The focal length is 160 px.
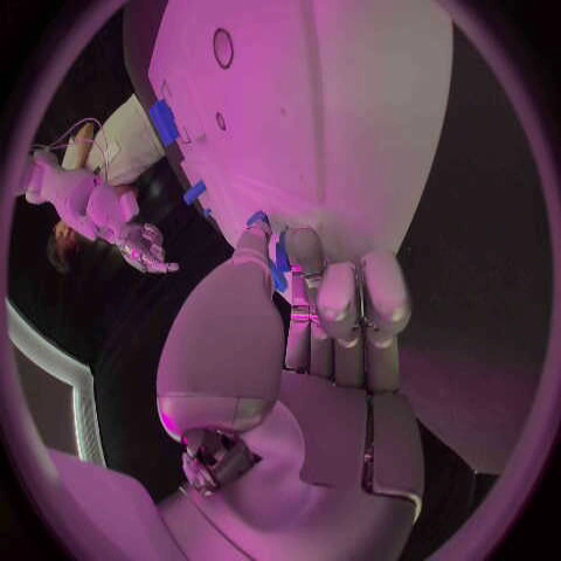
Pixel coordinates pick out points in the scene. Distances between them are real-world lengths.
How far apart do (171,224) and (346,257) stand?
1.283 meters

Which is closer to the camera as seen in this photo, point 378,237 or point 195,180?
point 378,237

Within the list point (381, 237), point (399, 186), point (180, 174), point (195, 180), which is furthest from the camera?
point (180, 174)

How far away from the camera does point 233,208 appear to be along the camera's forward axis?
0.211 m

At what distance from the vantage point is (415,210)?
56mm

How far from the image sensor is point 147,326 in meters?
0.844

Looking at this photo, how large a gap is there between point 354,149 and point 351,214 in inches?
1.21

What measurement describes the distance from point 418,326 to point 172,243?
1.362 metres

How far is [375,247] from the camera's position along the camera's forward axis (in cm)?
8.5

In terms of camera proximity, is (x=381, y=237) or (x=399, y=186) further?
(x=381, y=237)

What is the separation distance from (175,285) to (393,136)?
4.062 feet

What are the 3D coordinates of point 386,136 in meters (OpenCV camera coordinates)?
(0.041, -0.047, 0.046)

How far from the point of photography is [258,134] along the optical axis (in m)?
0.085

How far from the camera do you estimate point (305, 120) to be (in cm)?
6.0

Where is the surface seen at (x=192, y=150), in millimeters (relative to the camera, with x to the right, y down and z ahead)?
(-147, -171, 202)

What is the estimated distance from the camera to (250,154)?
10.5 cm

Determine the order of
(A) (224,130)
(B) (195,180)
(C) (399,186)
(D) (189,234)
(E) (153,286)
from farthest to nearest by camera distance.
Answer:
(D) (189,234)
(E) (153,286)
(B) (195,180)
(A) (224,130)
(C) (399,186)

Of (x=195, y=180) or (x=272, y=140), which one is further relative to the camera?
(x=195, y=180)

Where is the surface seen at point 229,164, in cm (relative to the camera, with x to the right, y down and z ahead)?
(-5.4, -9.4, 14.0)

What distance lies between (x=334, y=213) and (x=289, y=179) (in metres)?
0.033

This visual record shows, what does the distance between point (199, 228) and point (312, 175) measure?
1.272 metres

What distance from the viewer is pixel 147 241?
11.26 inches

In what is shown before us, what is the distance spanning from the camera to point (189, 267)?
1031mm
